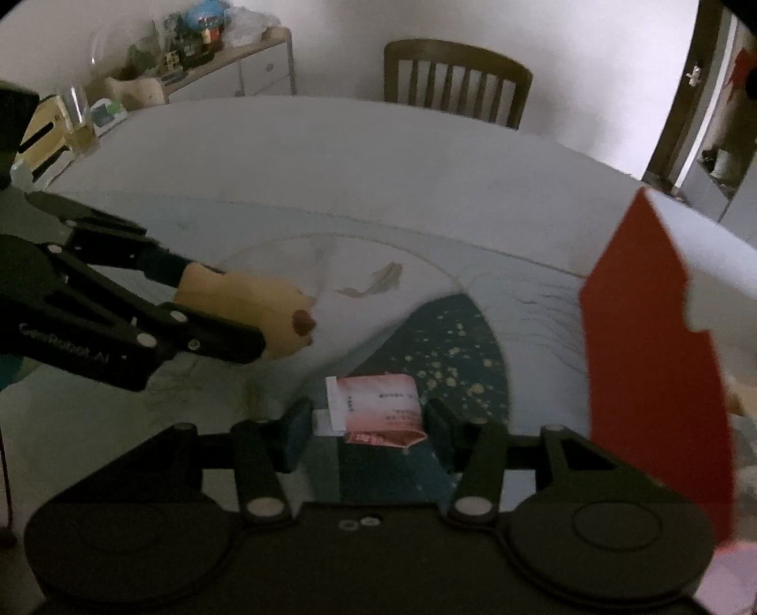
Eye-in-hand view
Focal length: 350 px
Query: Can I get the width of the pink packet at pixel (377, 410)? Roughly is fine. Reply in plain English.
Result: Around 3 cm, I'd say.
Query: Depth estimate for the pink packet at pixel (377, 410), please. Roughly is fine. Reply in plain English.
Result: It's about 13 cm away.
